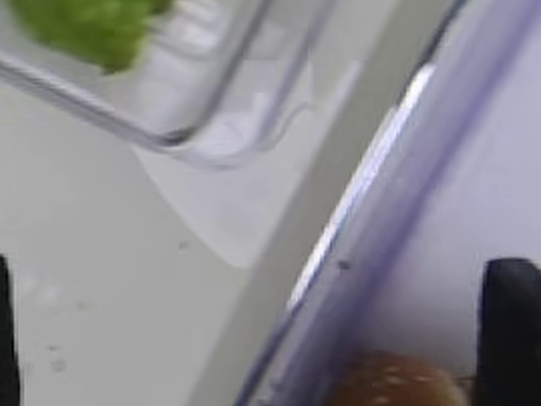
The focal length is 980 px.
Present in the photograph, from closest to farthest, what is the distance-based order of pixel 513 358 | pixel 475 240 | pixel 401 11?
pixel 513 358
pixel 401 11
pixel 475 240

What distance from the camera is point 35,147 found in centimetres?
25.4

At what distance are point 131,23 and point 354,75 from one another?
0.192 ft

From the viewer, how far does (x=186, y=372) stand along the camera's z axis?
27.3 cm

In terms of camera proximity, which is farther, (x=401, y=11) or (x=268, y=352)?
(x=268, y=352)

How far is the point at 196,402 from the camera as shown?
276 mm

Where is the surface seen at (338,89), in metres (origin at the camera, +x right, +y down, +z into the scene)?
(0.017, -0.028, 0.240)

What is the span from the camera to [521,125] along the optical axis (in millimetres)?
241

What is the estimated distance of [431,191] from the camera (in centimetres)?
24.9

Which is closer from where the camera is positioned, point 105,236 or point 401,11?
point 401,11

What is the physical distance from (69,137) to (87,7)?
0.052 m

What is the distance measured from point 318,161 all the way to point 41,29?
0.079m

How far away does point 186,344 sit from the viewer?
270mm

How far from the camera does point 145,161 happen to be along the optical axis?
252 millimetres

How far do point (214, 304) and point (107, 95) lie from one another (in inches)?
2.46

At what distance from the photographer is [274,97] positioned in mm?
242

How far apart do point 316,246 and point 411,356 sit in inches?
1.56

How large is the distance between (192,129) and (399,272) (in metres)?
0.065

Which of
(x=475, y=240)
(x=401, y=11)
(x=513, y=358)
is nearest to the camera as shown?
(x=513, y=358)

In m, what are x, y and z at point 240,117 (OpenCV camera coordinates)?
(-0.008, -0.021, 0.245)

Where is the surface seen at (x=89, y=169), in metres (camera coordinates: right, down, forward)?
(-0.047, -0.009, 0.254)

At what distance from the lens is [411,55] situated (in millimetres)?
235

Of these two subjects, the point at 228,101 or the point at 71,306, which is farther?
the point at 71,306
